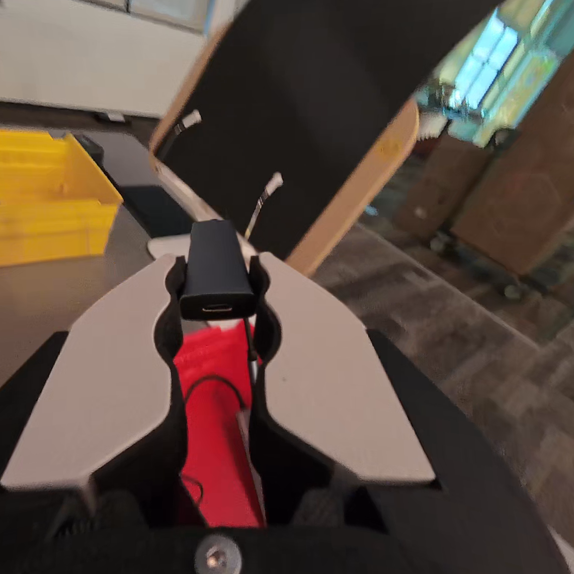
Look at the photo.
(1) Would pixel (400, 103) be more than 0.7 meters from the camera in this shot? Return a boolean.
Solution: false
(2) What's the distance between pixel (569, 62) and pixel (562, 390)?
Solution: 1.824 meters
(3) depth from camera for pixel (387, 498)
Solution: 0.065 meters
